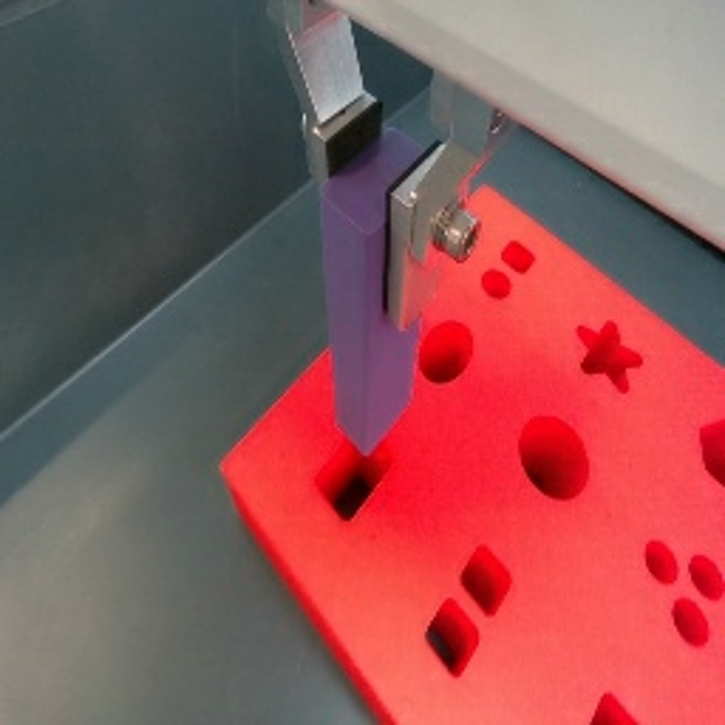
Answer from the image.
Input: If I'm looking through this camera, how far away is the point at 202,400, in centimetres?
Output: I'd say 28.6 cm.
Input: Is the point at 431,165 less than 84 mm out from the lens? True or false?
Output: False.
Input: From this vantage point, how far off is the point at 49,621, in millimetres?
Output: 227 mm from the camera.
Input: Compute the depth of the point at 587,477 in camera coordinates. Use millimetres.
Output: The camera is 219 mm from the point at 587,477.
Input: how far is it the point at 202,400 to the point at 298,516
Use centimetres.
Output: I'd say 11.4 cm.
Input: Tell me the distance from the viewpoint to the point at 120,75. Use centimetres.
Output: Roughly 25.5 cm from the viewpoint.
